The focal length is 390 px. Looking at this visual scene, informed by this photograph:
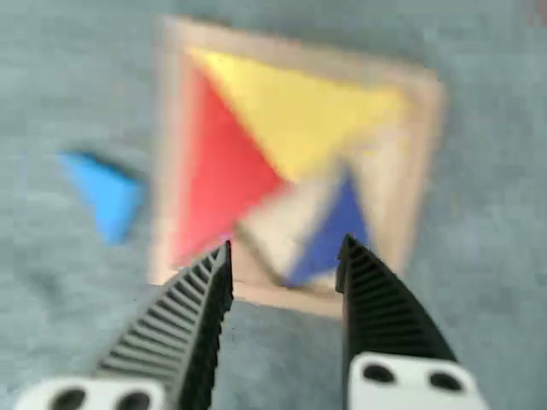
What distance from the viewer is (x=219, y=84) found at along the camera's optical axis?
0.174 meters

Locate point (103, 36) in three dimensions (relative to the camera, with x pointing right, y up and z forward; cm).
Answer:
(-7.7, 7.7, 17.6)

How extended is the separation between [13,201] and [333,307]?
167mm

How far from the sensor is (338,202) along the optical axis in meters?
0.195

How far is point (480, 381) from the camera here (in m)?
0.219

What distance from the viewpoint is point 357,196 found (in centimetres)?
19.5

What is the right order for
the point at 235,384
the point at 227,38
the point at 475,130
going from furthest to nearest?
1. the point at 235,384
2. the point at 475,130
3. the point at 227,38

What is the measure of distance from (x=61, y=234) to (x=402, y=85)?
17.9cm

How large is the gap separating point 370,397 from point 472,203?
0.161 metres

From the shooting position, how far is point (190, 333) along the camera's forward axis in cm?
8.7

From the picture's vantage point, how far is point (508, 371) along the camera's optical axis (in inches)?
8.62

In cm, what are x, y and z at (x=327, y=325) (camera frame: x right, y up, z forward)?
(3.0, -6.4, 20.9)

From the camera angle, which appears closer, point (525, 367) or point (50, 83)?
point (50, 83)

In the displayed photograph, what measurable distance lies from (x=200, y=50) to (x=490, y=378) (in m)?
0.233

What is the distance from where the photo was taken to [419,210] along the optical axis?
200 mm

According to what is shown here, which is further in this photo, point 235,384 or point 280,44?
point 235,384

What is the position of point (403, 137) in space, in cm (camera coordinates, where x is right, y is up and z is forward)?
(6.4, 3.4, 18.9)

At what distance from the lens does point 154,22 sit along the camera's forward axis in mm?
175

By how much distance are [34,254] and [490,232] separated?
0.234m

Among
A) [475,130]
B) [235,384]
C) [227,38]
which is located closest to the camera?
[227,38]

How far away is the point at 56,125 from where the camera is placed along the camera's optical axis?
0.183 m

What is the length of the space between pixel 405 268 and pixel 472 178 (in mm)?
57

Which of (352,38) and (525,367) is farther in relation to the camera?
(525,367)
